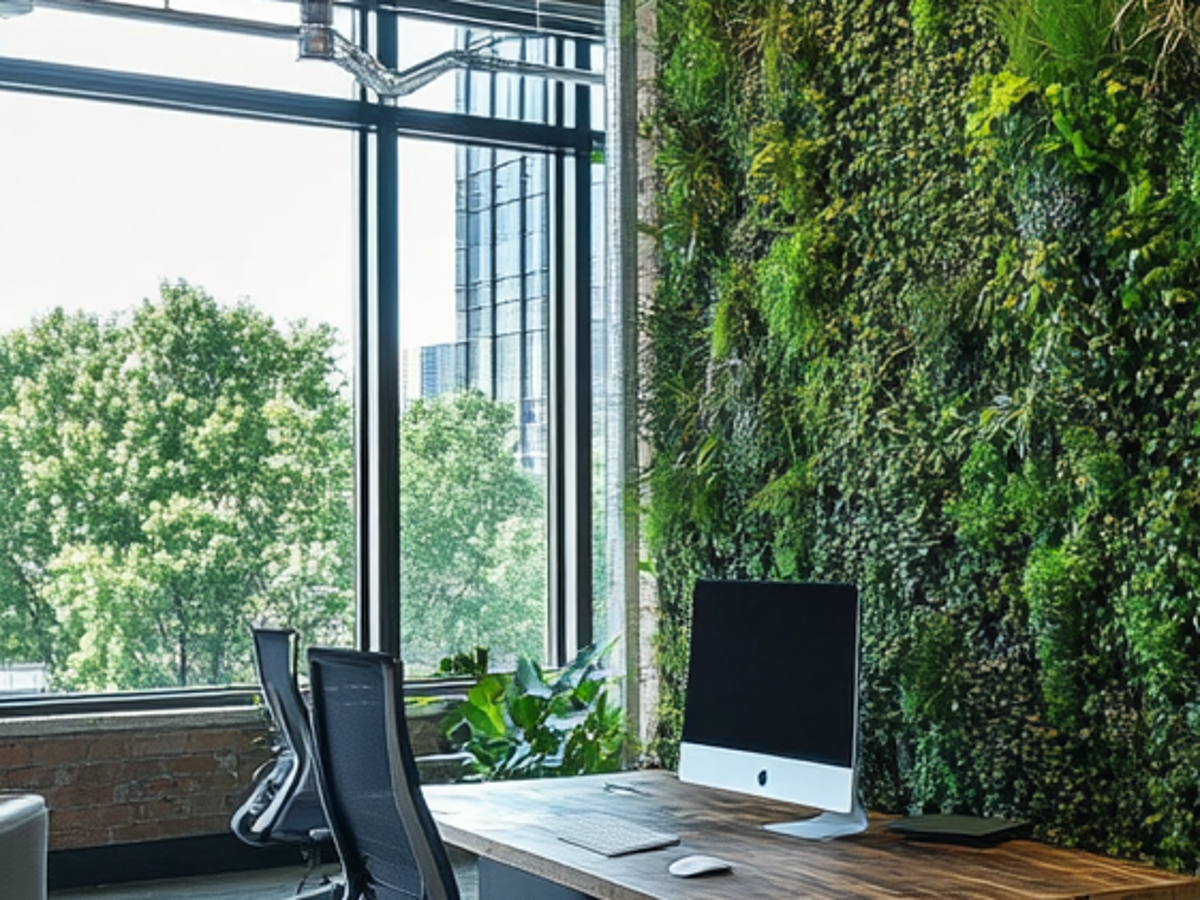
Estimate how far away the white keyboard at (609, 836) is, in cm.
370.5
